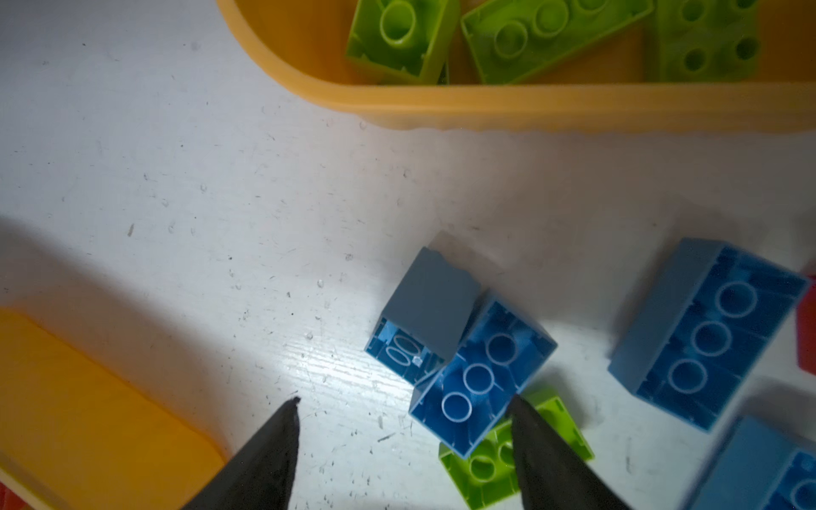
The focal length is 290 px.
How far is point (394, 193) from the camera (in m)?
0.144
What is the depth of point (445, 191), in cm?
14.0
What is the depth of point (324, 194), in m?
0.150
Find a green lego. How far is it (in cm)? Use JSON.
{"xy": [485, 480], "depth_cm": 13.9}
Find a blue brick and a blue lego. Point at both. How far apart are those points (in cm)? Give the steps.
Blue brick: at (426, 312), depth ≈ 11.7 cm
Blue lego: at (460, 400), depth ≈ 13.2 cm
Offset across the image ≈ 4.4 cm
Depth offset = 13.2 − 11.7 = 1.5 cm
Straight-line distance = √(offset across the image² + depth offset²) = √(4.4² + 1.5²) = 4.6 cm
